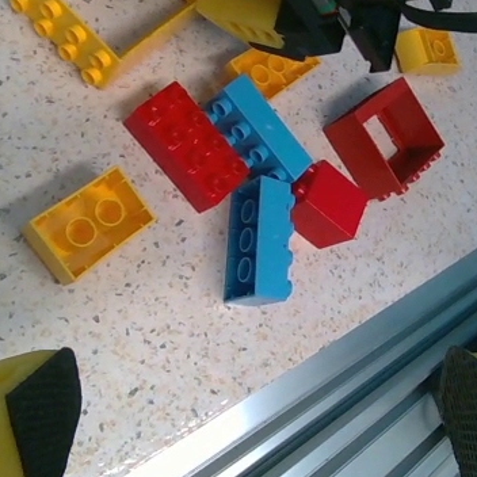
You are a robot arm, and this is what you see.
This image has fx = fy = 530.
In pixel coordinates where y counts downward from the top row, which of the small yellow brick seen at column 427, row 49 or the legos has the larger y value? The legos
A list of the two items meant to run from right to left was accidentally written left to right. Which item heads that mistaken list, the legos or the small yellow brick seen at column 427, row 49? The legos
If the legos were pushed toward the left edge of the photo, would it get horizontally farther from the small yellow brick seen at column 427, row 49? Yes
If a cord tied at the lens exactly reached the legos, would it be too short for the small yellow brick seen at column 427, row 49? Yes
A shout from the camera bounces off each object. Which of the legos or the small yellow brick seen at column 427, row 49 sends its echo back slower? The small yellow brick
